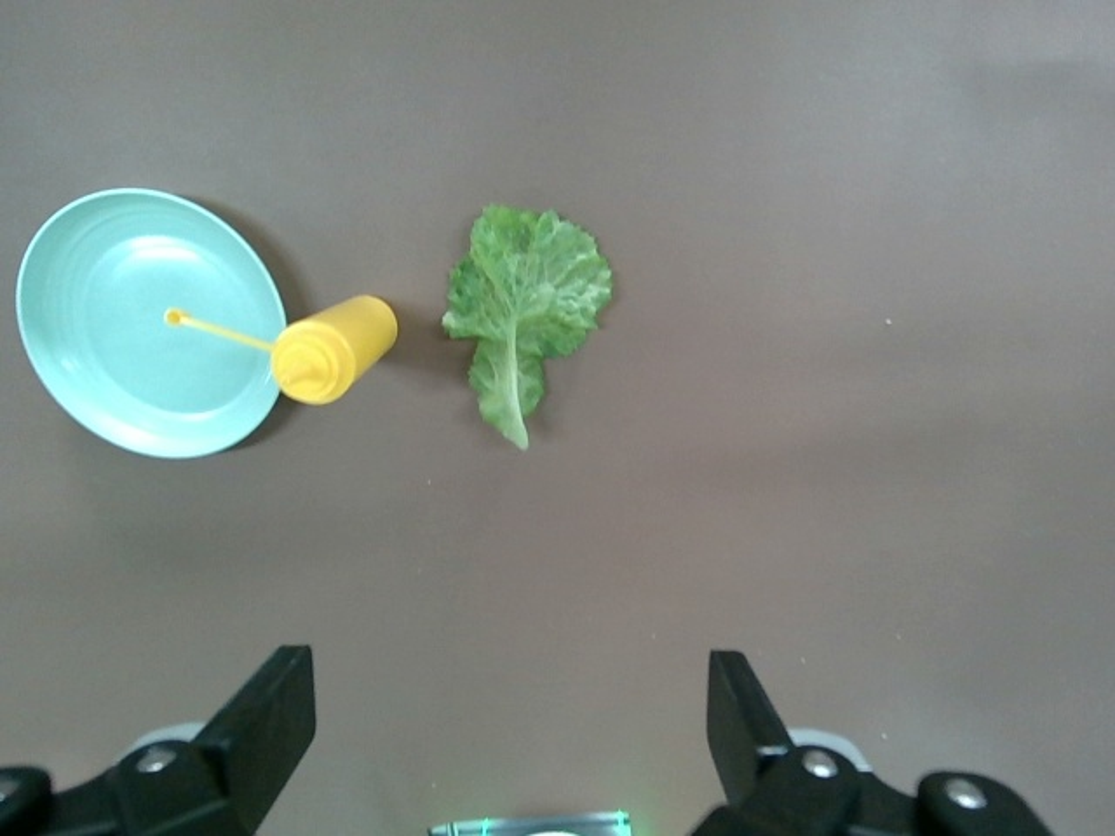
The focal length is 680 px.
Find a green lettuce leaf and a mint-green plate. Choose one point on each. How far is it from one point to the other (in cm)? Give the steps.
Green lettuce leaf: at (532, 283), depth ≈ 49.1 cm
Mint-green plate: at (122, 256), depth ≈ 49.6 cm
Offset in the image plane ≈ 30.5 cm
Depth offset = 49.6 - 49.1 = 0.5 cm
Total distance = sqrt(offset in the image plane^2 + depth offset^2) = sqrt(30.5^2 + 0.5^2) = 30.5 cm
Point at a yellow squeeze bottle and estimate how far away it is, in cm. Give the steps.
Pixel: (323, 352)
Opposite edges: (306, 318), (361, 375)
Span in pixels = sqrt((361 - 306)^2 + (375 - 318)^2) = 79 px
True span ≈ 4.4 cm
Depth = focal length * true span / span in pixels = 680 * 4.4 / 79 = 37.9 cm
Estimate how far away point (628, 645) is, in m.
0.598
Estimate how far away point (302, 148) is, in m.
0.480
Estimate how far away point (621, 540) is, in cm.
56.9
